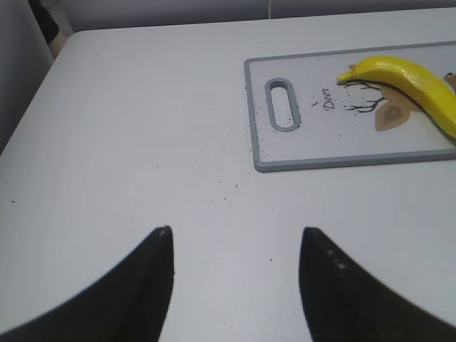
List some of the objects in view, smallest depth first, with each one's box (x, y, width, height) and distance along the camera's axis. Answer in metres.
1. yellow banana: [337, 56, 119, 82], 0.442 m
2. white cutting board: [244, 42, 212, 130], 0.443 m

